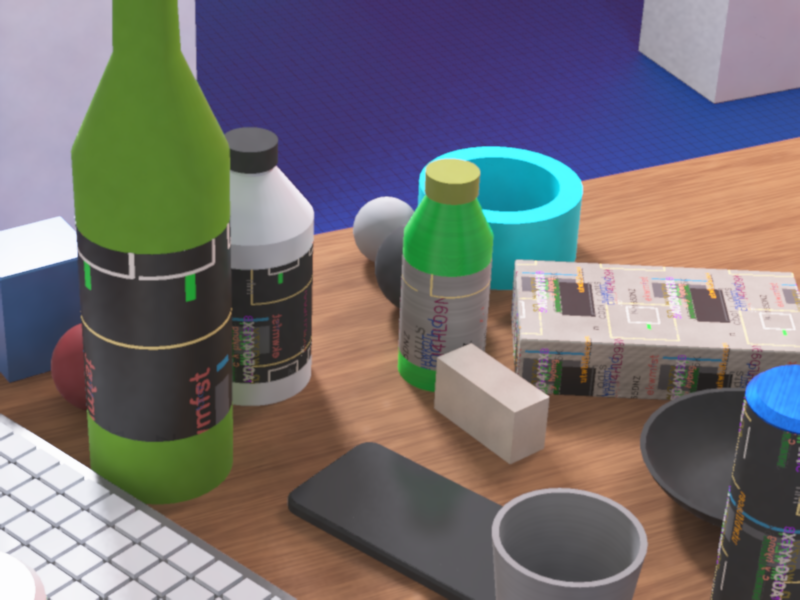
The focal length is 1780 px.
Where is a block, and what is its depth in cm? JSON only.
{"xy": [491, 403], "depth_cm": 96.0}
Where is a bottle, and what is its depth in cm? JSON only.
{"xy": [444, 272], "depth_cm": 97.8}
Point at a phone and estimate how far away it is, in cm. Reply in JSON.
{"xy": [405, 519], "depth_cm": 90.6}
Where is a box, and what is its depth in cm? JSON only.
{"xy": [649, 328], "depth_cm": 101.8}
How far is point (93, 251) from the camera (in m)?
0.854
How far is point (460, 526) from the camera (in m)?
0.903
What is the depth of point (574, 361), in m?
1.009
